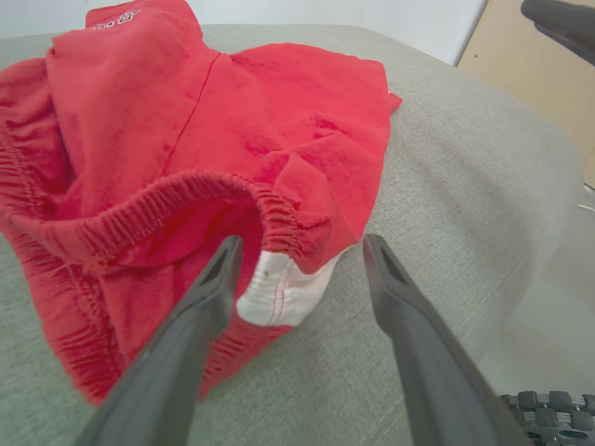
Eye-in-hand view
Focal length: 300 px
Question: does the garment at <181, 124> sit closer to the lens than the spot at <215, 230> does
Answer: No

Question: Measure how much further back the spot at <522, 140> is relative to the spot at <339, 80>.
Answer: 71 millimetres

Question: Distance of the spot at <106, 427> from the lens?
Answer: 50 millimetres

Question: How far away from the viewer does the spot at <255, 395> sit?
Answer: 115 millimetres

